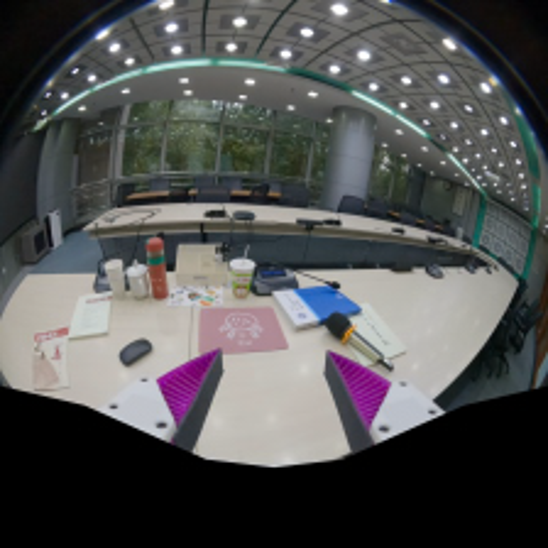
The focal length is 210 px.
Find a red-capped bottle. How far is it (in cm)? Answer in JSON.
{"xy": [157, 267], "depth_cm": 66.5}
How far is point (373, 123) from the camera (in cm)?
335.7
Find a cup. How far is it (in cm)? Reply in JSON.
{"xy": [243, 277], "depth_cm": 75.1}
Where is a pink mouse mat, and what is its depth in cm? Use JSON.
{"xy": [243, 326], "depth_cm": 66.1}
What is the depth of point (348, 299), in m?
0.830
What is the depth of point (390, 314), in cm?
81.2
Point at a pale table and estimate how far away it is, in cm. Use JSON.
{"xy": [270, 392], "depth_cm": 45.8}
